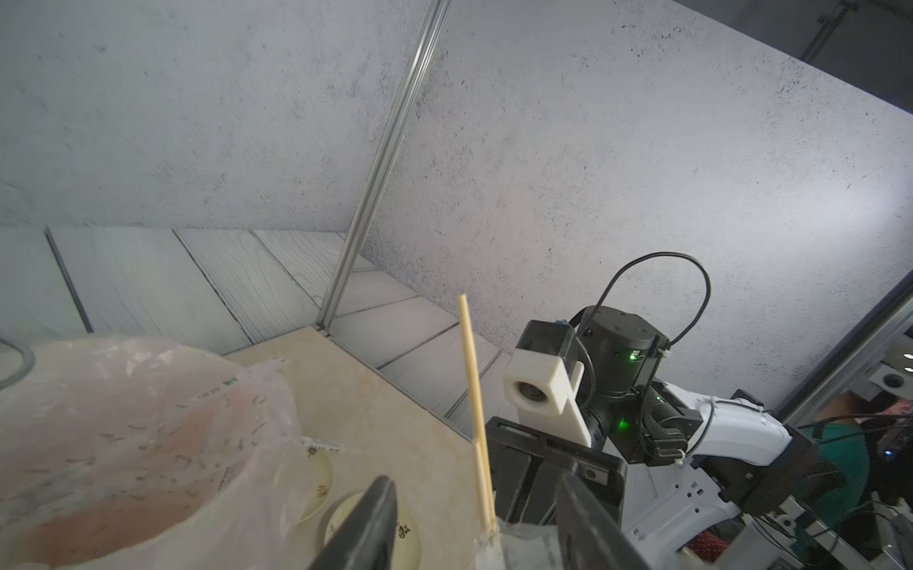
Query: How far does the pinkish plastic bag at (153, 464) sit to either side of the jaws in centimeters? Format: JSON Positive means right.
Result: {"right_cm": -27.2}
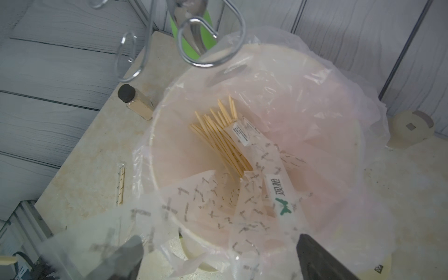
Query: How far does the spice bottle at (137, 102) sit to either side of the jaws in centimeters? Format: JSON Positive means right.
Result: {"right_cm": -21.7}
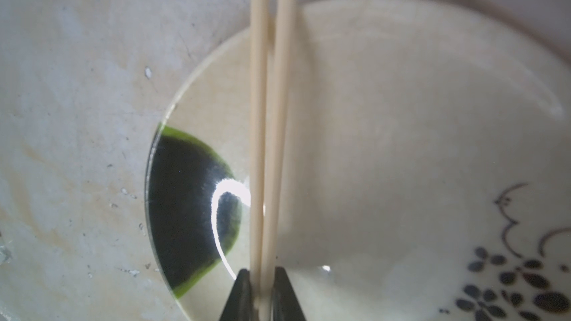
Query: How far does the cream plate at (432, 234) sit to either side of the jaws in centimeters? Format: JSON Positive means right.
Result: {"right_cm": 5.9}
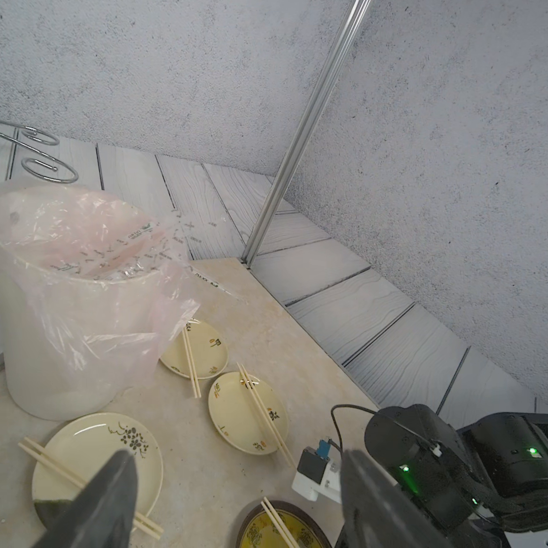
Query: How far does the stick at (157, 529) sit to either side of the jaws in centimeters? Format: JSON Positive means right.
Result: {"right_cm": -8.8}
